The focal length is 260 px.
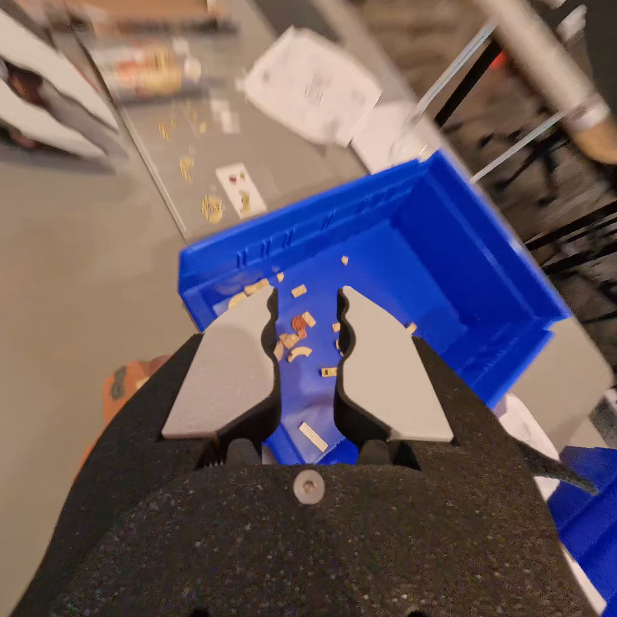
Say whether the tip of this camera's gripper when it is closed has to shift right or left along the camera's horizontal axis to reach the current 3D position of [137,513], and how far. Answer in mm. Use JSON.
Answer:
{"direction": "left", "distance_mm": 30}

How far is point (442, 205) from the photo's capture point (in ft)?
0.955

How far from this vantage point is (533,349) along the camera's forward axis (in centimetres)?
22.8

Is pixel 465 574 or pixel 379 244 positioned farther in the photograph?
pixel 379 244

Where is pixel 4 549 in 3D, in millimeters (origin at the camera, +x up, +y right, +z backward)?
(-168, -213, -181)

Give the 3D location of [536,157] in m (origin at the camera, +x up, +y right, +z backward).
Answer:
(1.011, 1.531, -1.738)

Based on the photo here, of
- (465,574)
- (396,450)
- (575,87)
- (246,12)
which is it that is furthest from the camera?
(246,12)

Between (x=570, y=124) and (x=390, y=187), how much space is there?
0.199 m

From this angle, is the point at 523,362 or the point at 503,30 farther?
the point at 503,30

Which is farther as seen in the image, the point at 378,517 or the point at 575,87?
the point at 575,87

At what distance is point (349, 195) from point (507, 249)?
6.82 inches

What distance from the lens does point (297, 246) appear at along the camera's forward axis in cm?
26.1

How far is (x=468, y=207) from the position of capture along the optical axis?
273 mm

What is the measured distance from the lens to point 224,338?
9.2cm

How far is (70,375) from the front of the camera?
0.717 ft

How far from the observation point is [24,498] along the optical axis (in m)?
0.191

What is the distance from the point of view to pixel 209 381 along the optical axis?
0.247 ft

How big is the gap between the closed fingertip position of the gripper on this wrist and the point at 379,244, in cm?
22.9

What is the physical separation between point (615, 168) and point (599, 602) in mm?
1506

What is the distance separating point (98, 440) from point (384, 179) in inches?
10.63

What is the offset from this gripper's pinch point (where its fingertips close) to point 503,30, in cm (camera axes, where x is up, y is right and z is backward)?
(30.1, 21.8, -14.5)

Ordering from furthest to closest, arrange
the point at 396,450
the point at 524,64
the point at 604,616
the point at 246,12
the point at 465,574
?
the point at 246,12 → the point at 524,64 → the point at 604,616 → the point at 396,450 → the point at 465,574

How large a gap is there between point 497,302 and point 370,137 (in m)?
0.297

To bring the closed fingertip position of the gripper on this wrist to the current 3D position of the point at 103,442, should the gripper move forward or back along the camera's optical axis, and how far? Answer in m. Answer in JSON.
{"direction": "back", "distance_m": 0.084}

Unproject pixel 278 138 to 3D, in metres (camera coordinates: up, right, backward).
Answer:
(0.231, -0.040, -0.350)

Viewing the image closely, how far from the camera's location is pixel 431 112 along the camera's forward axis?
1846mm

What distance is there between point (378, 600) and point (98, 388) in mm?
265
